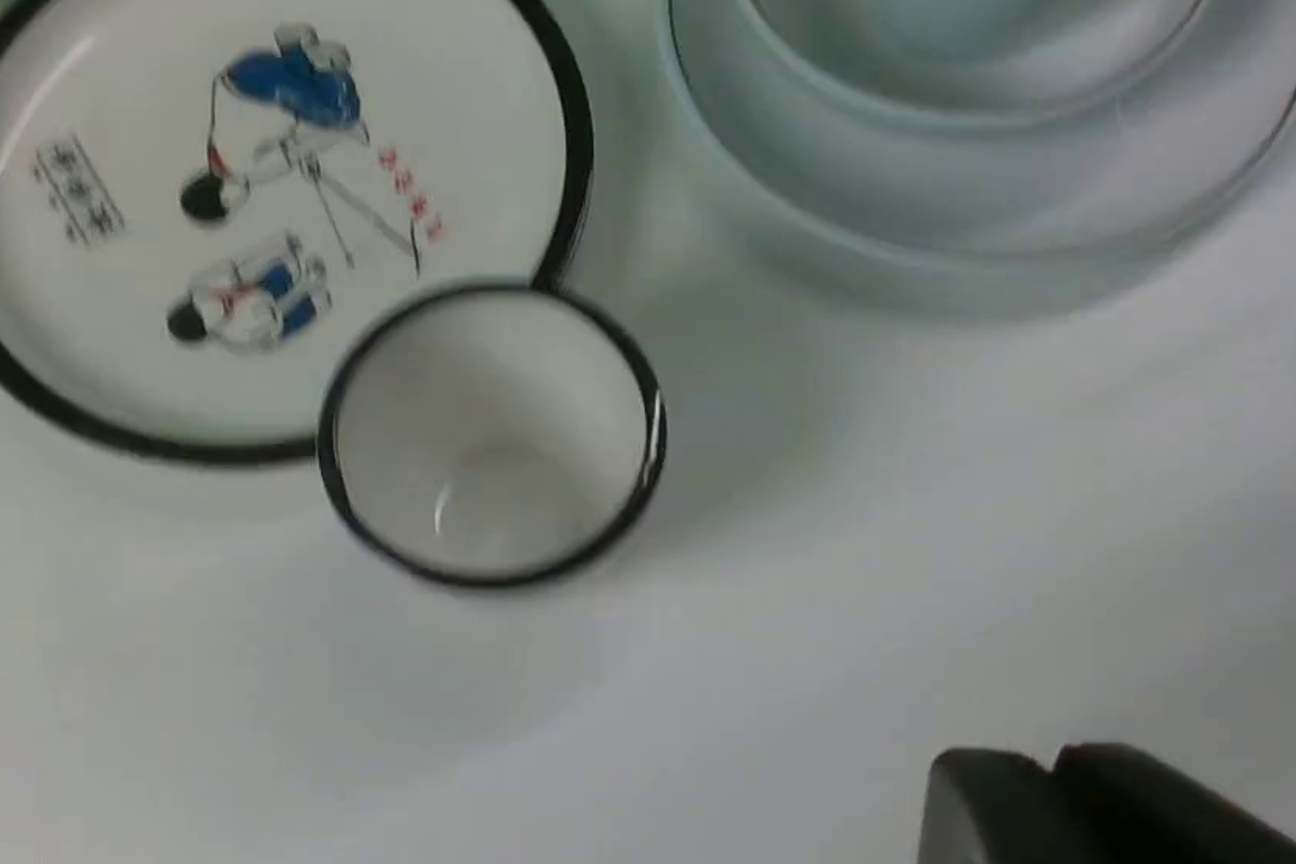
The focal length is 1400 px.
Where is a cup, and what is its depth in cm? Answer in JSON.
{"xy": [493, 400], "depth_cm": 34.6}
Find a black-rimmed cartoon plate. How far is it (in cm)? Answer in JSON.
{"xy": [265, 136], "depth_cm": 41.8}
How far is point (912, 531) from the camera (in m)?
0.37
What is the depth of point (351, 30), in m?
0.42
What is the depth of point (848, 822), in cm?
35.2
